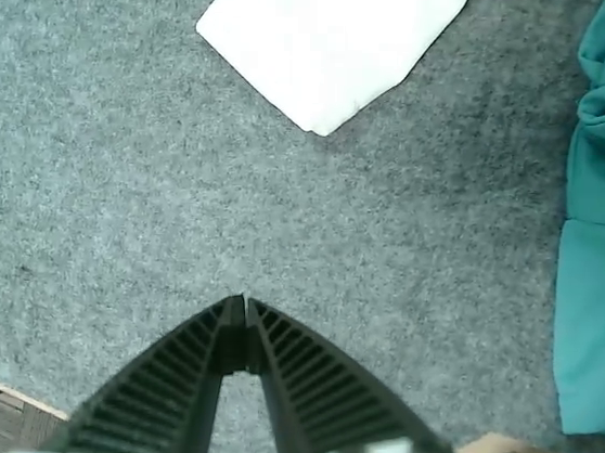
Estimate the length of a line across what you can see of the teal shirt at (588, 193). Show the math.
Physical span: about 17.9 cm
Edges: (588, 28), (588, 431)
Span in pixels = 431 - 28 = 403 px
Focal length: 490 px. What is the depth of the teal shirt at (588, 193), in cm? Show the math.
Depth = focal length * physical span / span in pixels = 490 * 17.9 / 403 = 21.8 cm
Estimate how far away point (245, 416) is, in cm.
26.8
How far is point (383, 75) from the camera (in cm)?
22.8
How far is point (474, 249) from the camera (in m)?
0.232
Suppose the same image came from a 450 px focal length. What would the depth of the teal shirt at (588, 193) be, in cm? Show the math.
Depth = focal length * physical span / span in pixels = 450 * 17.9 / 403 = 20.0 cm
